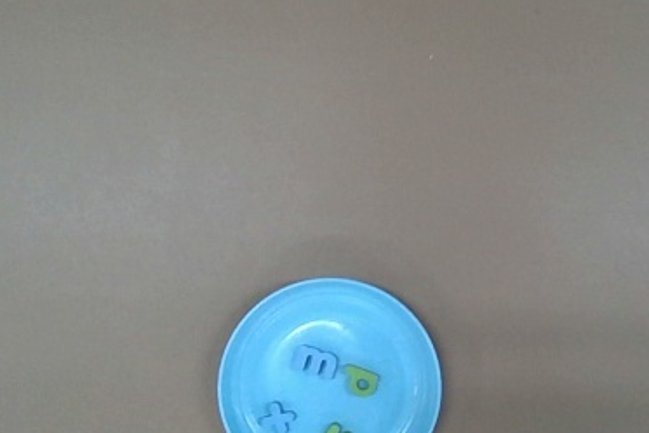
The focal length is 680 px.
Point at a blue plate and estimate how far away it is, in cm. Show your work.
Location: (329, 305)
Opposite edges: (218, 389), (442, 389)
Apparent size = 442 - 218 = 224 px
Real size ~ 20.2 cm
Depth = focal length * real size / apparent size = 680 * 20.2 / 224 = 61.3 cm
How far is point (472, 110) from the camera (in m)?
0.638
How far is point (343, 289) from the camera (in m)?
0.614
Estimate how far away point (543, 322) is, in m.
0.639
